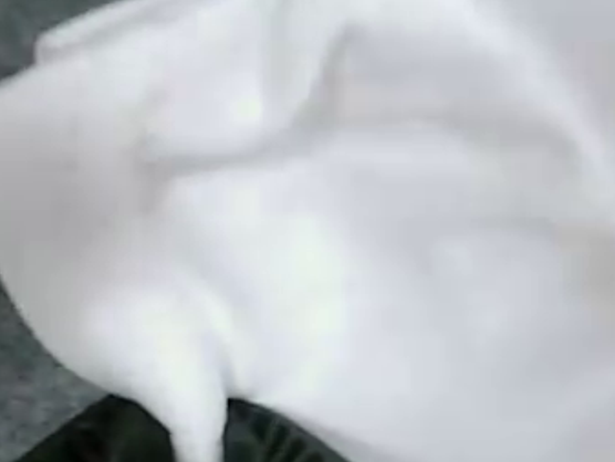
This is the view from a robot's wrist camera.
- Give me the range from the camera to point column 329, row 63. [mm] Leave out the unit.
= 90
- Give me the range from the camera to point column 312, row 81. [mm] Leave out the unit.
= 91
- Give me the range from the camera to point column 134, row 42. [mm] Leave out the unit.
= 90
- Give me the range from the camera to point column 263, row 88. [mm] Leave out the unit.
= 92
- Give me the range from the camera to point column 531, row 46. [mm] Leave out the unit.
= 90
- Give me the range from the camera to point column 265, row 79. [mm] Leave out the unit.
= 92
